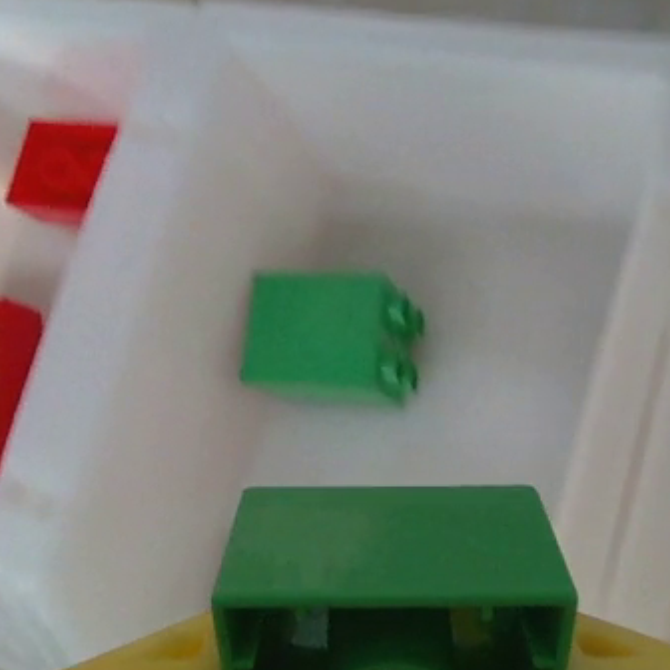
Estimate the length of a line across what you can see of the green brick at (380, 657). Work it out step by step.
True size ≈ 3.0 cm
Edges: (222, 657), (567, 657)
Apparent size = 567 − 222 = 345 px
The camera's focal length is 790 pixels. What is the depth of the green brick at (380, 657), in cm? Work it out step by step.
Depth = focal length × true size / apparent size = 790 × 3.0 / 345 = 6.9 cm
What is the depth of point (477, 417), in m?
0.22
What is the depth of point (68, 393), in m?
0.18
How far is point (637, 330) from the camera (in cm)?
14.1
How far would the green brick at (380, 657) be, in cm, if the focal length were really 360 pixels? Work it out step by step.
Depth = focal length × true size / apparent size = 360 × 3.0 / 345 = 3.1 cm
